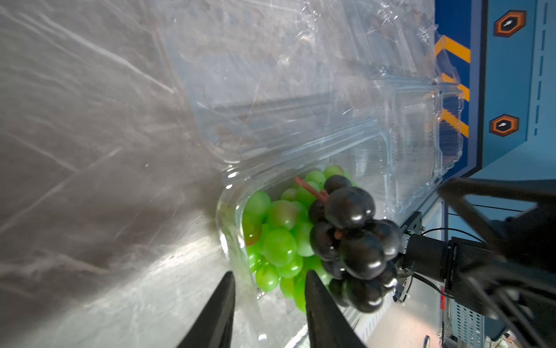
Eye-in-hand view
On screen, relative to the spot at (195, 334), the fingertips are higher.
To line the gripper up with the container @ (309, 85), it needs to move 0.038 m to the right.
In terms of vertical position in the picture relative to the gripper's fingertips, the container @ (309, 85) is further up.
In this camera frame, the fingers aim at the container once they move up.
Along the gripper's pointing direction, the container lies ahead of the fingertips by 0.148 m.
